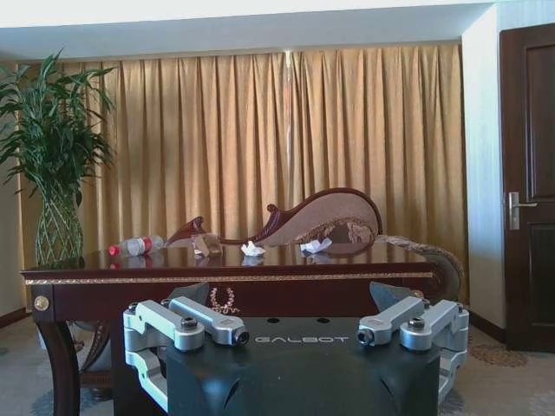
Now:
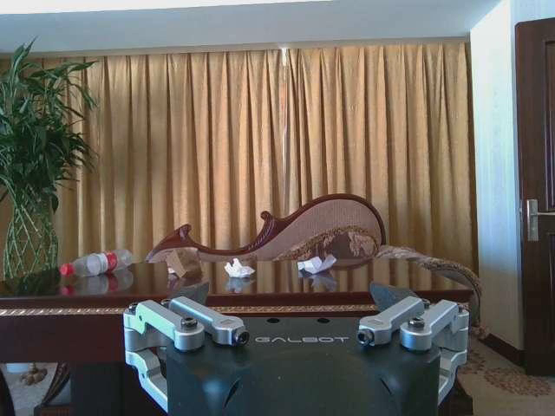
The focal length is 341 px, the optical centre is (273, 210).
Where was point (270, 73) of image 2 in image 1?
[274, 75]
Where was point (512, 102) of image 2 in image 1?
[497, 103]
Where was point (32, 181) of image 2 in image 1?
[59, 178]
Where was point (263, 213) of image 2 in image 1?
[269, 206]
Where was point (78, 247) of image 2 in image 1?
[98, 238]
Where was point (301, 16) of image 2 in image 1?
[303, 24]
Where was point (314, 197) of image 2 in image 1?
[316, 191]
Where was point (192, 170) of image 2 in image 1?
[203, 166]
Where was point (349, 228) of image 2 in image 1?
[347, 219]
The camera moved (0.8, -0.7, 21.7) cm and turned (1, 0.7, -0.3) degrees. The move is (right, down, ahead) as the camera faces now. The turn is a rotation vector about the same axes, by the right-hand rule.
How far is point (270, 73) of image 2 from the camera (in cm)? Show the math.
Match in image 1: (274, 75)
Lens distortion: small
Corrected for the turn = (274, 75) rotated by (-1, -0.7, 0.3) degrees = (271, 82)
Parallax in y = 82 - 73 = 9 px, too small to triangulate
Depth by eye ≈ 288.8 cm
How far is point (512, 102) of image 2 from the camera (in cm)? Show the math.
Match in image 1: (497, 103)
Lens distortion: small
Corrected for the turn = (497, 103) rotated by (-1, -0.7, 0.3) degrees = (490, 111)
Parallax in x = 490 - 512 = -22 px
Pixels from centre = 490 - 273 = 217 px
Depth = (focal length × move right - pixels from centre × move ahead) / parallax = (341 × 0.8 - 217 × 21.7) / (-22) = (272.8 - 4708.9) / (-22) = -4436.1 / (-22) = 201.6 cm
